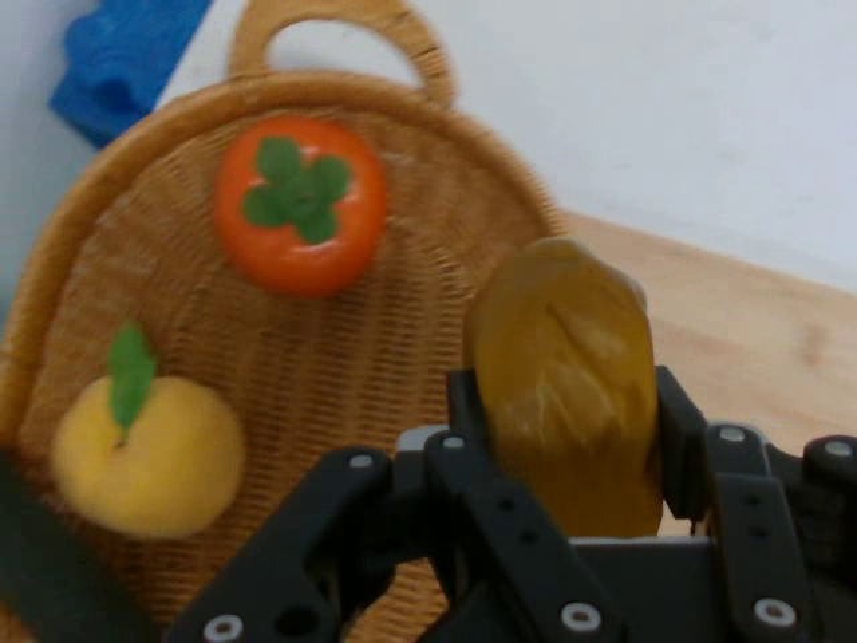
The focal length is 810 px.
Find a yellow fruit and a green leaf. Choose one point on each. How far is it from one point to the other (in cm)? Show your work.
Yellow fruit: pixel (162, 482), depth ≈ 35.0 cm
Green leaf: pixel (131, 361), depth ≈ 36.1 cm
Difference across the image ≈ 5.5 cm
Depth difference = 36.1 − 35.0 = 1.1 cm
Straight-line distance = √(difference across the image² + depth difference²) = √(5.5² + 1.1²) = 5.6 cm
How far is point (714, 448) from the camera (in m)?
0.144
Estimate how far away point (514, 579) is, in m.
0.100
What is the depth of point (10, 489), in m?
0.339
